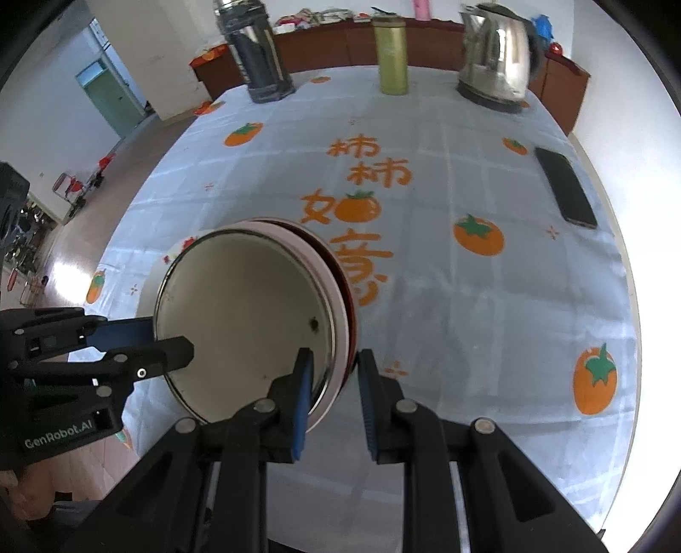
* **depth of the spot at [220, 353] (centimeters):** 15.6
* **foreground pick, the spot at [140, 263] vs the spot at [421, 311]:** spot at [421, 311]
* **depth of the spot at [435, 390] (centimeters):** 20.8
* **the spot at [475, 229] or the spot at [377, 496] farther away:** spot at [475, 229]
